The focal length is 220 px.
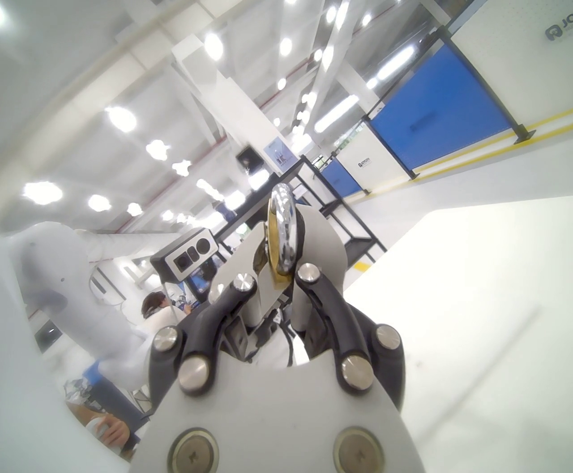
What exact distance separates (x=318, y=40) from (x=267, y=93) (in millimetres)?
1487

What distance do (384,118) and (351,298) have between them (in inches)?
114.33

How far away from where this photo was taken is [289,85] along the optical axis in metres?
5.03

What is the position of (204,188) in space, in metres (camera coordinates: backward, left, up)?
(-5.645, 2.090, 1.016)

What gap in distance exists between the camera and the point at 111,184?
3.92m

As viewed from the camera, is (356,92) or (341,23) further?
(356,92)

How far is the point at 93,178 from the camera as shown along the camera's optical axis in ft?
11.53

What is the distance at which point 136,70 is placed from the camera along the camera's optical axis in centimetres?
241.9

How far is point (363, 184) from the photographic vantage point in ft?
13.95

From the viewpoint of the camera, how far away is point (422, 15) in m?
4.44

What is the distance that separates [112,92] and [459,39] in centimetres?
353.9

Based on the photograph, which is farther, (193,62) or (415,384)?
(193,62)

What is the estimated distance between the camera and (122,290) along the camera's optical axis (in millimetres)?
4923

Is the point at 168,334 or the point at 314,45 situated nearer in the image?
the point at 168,334

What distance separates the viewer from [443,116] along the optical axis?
7.079ft

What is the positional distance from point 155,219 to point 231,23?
180.94 inches

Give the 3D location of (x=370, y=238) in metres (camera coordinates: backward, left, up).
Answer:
(-1.381, -0.559, -0.071)
